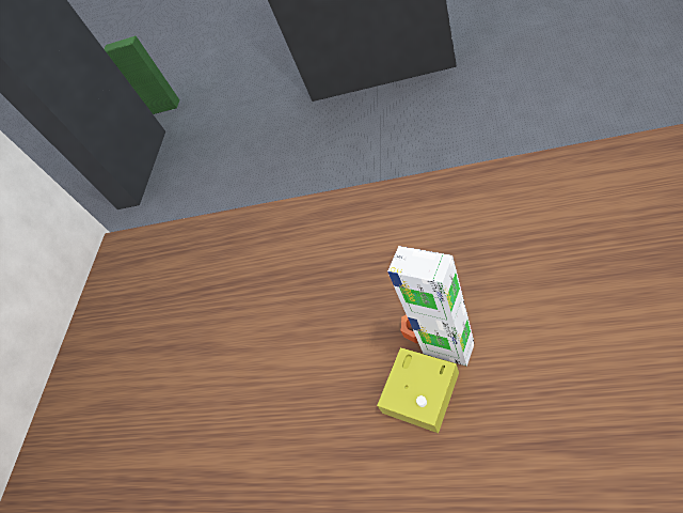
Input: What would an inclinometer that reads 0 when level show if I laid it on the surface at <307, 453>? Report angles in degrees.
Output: 0
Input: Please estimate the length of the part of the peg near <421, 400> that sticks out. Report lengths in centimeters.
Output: 0.8
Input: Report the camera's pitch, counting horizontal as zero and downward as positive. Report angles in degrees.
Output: 50
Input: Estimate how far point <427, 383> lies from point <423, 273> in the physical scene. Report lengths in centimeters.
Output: 19.6
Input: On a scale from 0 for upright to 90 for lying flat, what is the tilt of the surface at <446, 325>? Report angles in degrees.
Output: 0
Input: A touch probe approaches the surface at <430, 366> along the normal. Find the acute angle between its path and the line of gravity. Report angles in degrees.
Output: 0
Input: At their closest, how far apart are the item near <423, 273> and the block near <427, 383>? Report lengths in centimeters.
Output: 1.1
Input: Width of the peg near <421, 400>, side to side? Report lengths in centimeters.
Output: 1.2
